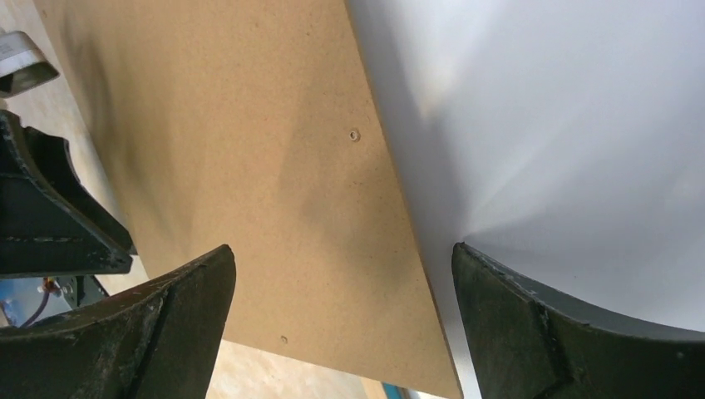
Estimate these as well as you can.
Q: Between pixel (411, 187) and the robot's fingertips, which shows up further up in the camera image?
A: pixel (411, 187)
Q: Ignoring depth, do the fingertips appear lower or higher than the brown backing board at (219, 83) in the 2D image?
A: lower
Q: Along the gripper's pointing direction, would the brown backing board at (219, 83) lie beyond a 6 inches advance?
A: nope
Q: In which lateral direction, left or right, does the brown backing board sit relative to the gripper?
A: left
